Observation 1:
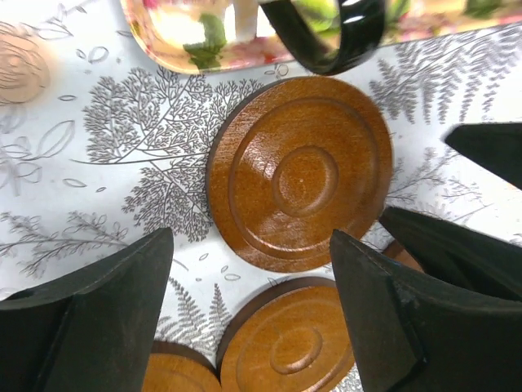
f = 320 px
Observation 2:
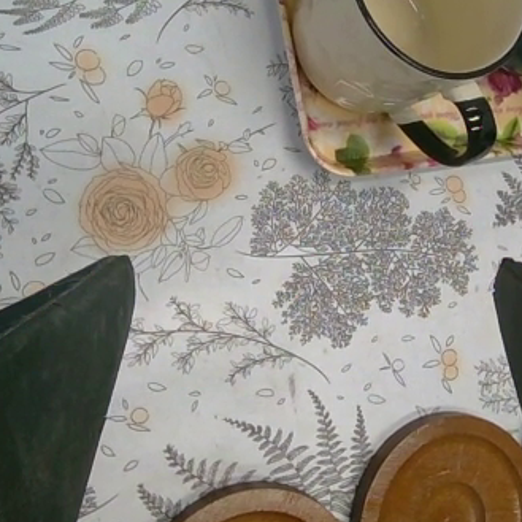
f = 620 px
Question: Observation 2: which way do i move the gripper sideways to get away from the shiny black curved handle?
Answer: left

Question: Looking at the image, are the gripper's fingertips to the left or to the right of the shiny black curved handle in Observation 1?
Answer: left

